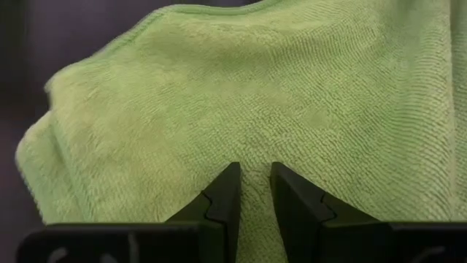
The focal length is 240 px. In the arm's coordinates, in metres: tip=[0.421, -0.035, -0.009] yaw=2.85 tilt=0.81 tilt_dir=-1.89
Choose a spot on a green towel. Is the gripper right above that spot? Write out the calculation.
Green towel: at (311, 84)
Spot straight below the gripper: (254, 182)
Error right in the picture ≈ 0.035 m
Error up in the picture ≈ 0.057 m
Picture right, in the arm's axes = (cos(yaw), sin(yaw)) = (cos(2.85), sin(2.85)) = (-0.958, 0.287)
Picture up, in the arm's axes = (-sin(yaw), cos(yaw)) = (-0.287, -0.958)
Move = error right × picture right + error up × picture up = 0.035 × (-0.958, 0.287) + 0.057 × (-0.287, -0.958) = (-0.050, -0.045) m
Goal = tip + move = (0.421, -0.035) + (-0.050, -0.045) = (0.371, -0.080) m
Distance to move = √((-0.050)² + (-0.045)²) = 0.067 m
Lined up (within 0.02 m)? 0.067 ≥ 0.02, so no
